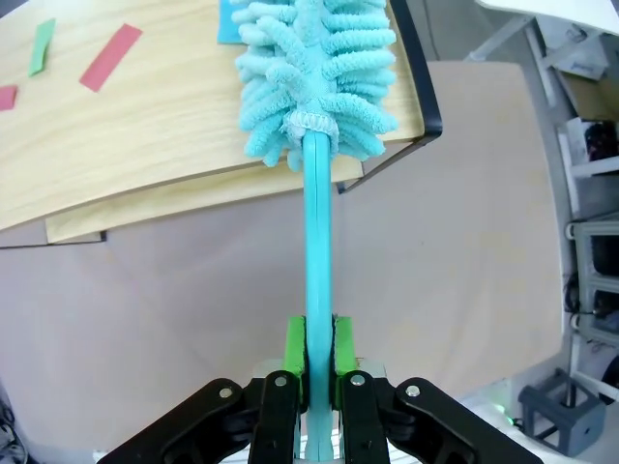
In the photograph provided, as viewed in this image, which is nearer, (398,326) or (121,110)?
(121,110)

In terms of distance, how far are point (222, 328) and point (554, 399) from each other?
1904mm

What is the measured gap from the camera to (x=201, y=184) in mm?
366

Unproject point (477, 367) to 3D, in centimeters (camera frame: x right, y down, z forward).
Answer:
(30.1, 23.8, 56.7)

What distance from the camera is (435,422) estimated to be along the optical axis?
88mm

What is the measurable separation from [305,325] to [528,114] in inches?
26.09

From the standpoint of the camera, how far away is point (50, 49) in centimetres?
17.9

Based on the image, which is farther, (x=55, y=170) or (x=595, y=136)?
(x=595, y=136)

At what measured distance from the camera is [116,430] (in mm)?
521

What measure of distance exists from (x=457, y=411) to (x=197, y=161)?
0.577ft

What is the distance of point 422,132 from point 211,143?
123mm

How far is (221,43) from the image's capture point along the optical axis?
0.618ft

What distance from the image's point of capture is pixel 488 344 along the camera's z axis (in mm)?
567

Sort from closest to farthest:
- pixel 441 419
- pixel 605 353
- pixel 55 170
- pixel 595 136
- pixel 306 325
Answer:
pixel 441 419
pixel 306 325
pixel 55 170
pixel 595 136
pixel 605 353

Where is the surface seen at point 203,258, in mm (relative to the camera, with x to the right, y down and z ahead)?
(-170, 32, 528)

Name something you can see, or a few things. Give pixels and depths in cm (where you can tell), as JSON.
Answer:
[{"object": "turquoise duster", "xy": [314, 68], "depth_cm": 12.3}, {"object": "blue paper square", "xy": [227, 21]}]

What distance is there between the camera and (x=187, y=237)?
525 mm

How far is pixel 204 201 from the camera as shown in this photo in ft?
1.20
